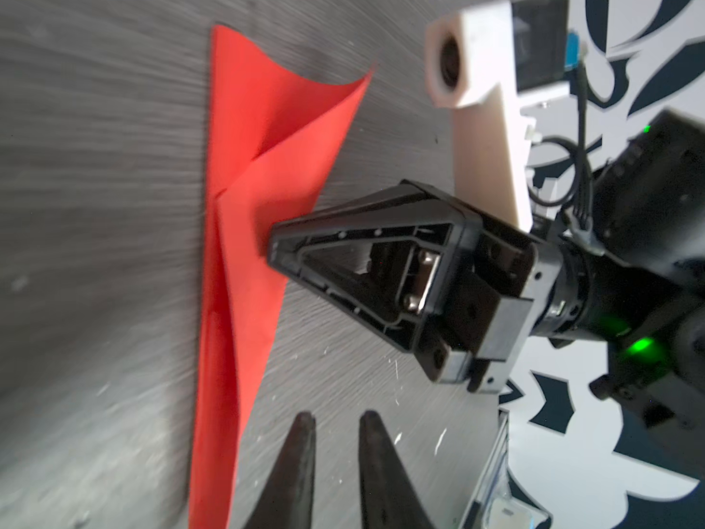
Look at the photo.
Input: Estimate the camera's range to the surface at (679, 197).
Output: 0.140 metres
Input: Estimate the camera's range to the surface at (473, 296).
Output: 0.135 metres
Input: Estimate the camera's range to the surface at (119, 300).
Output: 0.101 metres
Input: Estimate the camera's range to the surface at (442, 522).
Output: 0.390 metres
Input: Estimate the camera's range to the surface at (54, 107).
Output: 0.083 metres
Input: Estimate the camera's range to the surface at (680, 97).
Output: 0.470 metres
